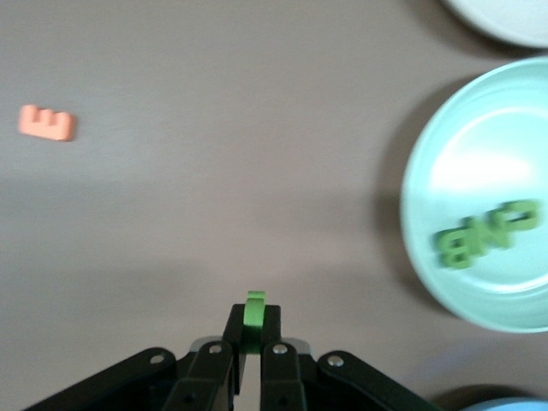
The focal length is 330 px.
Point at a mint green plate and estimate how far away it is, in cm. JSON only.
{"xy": [474, 192], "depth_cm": 25.7}
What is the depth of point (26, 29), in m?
0.23
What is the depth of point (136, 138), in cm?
24.6
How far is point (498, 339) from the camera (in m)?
0.28
